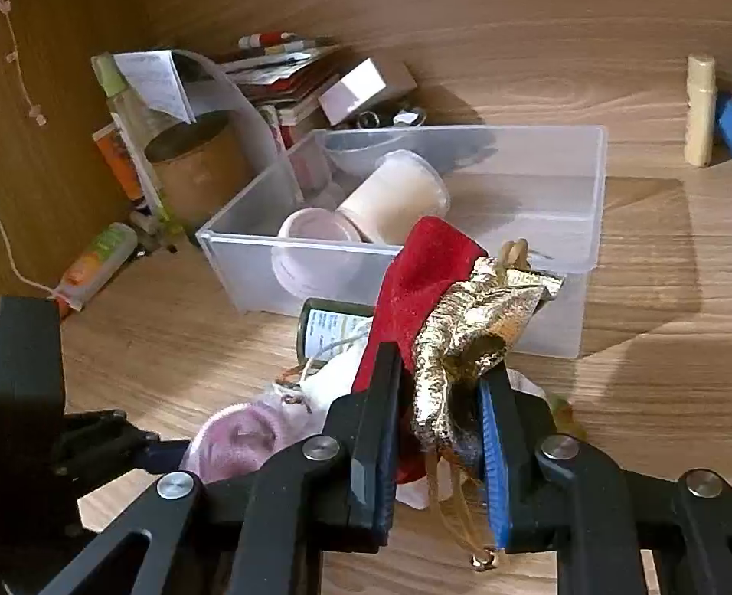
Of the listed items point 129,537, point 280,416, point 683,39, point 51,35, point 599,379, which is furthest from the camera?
point 51,35

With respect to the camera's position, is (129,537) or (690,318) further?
(690,318)

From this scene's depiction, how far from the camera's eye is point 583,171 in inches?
12.58

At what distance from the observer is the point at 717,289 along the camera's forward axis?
0.243m

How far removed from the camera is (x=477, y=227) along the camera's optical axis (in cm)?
36.7

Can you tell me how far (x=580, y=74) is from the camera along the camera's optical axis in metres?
0.379

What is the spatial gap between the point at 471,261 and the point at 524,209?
0.891 feet

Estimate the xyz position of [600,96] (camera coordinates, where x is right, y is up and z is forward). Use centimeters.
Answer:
(22.3, 19.1, 38.3)

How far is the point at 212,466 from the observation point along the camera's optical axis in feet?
0.631

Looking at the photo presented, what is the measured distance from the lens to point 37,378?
0.116 metres

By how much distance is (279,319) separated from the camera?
0.351 meters

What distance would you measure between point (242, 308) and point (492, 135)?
0.773 feet

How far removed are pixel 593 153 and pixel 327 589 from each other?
32.5cm

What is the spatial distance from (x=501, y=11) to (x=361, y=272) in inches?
11.65

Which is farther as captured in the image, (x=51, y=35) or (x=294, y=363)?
(x=51, y=35)

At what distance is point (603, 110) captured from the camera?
392 mm

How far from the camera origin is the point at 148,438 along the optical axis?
9.11 inches

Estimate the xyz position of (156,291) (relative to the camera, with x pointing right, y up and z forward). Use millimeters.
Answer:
(-206, 1, 432)

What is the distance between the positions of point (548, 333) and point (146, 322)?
1.103ft

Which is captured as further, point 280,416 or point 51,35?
point 51,35

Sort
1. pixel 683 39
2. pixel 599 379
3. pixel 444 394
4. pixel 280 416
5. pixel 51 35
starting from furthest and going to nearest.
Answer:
pixel 51 35, pixel 683 39, pixel 599 379, pixel 280 416, pixel 444 394

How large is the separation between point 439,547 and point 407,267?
0.142 m

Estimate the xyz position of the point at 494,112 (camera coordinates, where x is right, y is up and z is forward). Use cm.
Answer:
(12.9, 18.8, 44.4)
